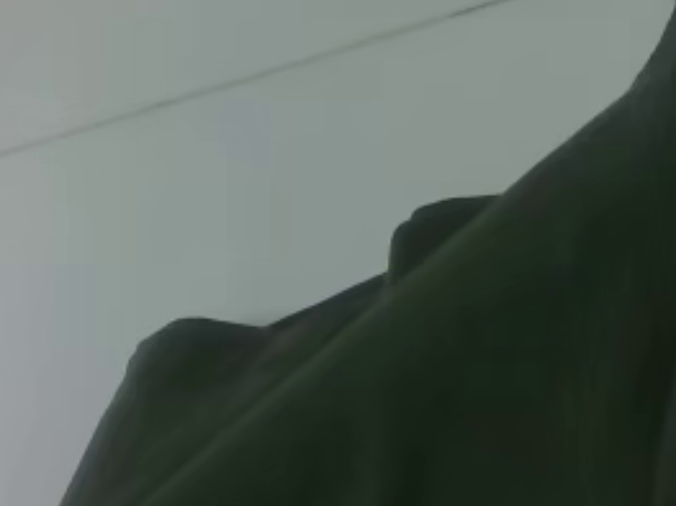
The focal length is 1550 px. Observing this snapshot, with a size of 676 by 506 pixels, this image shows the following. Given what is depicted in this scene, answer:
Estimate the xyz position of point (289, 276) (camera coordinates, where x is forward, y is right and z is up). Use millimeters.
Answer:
(460, -14, -7)

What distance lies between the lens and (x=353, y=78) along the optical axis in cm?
49.3

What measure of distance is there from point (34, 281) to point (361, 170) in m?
0.161

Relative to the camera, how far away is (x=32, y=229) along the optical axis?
1.942 feet

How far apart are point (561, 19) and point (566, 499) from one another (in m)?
0.159

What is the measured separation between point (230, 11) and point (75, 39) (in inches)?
4.23

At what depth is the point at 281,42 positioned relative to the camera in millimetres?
537

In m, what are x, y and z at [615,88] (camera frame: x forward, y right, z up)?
(0.402, 0.072, 0.043)

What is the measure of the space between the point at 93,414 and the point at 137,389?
2.8cm

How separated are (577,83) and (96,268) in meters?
0.202

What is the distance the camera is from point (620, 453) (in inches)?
12.62

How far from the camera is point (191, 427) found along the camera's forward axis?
44.4 cm

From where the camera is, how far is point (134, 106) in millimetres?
587

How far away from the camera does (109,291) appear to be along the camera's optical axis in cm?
52.9

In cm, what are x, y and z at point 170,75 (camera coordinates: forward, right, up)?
(58.0, -6.2, 6.6)

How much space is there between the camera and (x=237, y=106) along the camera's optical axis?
0.535 meters

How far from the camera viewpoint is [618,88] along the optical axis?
0.401 meters

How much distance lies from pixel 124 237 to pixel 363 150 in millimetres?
113
